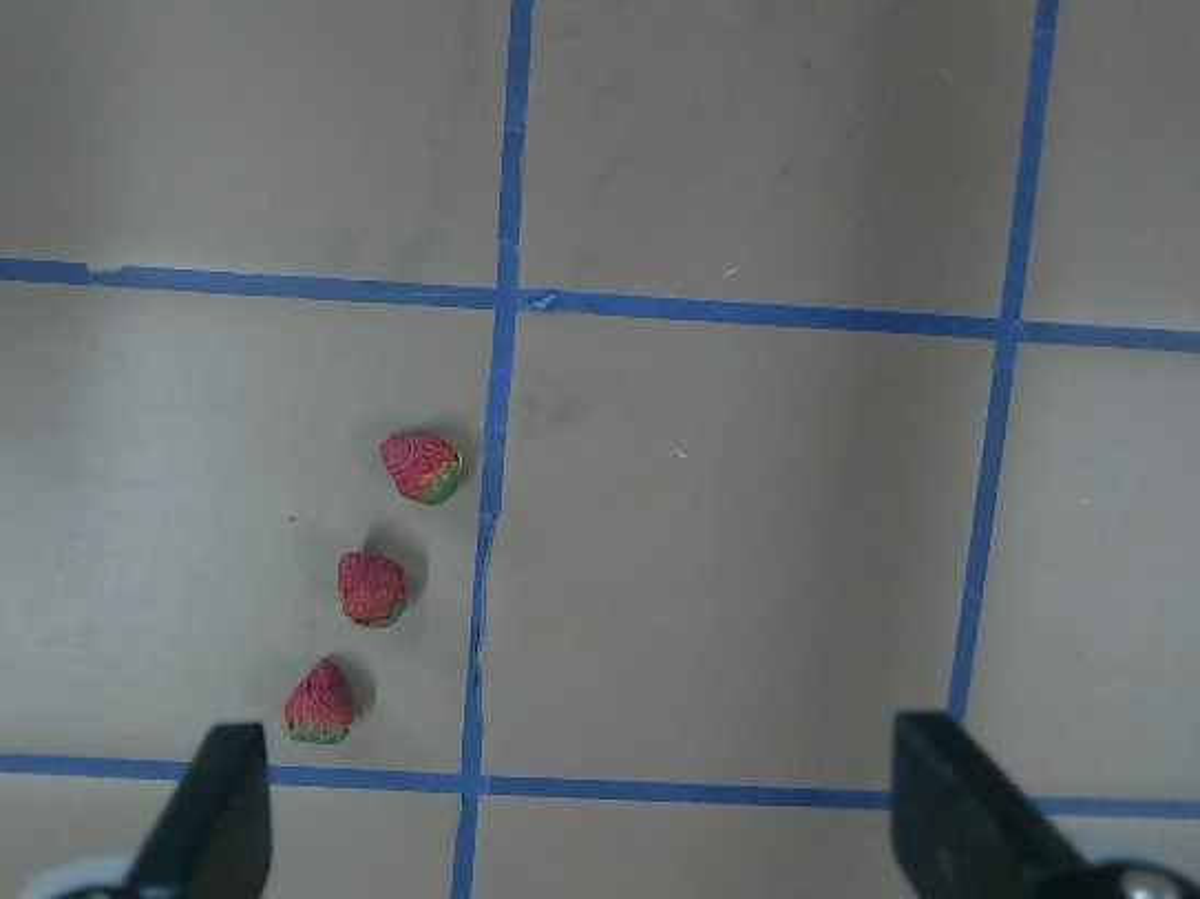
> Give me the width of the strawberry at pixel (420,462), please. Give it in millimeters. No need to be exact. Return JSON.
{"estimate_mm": 32}
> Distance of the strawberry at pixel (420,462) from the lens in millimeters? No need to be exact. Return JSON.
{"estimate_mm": 453}
